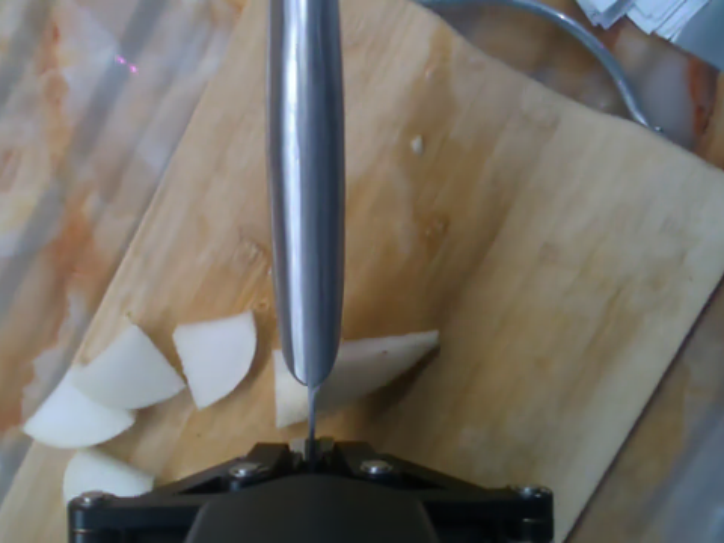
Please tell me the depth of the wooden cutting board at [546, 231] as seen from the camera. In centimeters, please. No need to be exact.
30 cm.
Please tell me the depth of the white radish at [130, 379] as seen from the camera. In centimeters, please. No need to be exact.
28 cm.
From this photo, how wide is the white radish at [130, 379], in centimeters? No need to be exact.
3 cm.
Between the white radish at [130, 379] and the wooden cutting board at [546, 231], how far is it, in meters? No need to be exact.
0.19 m.
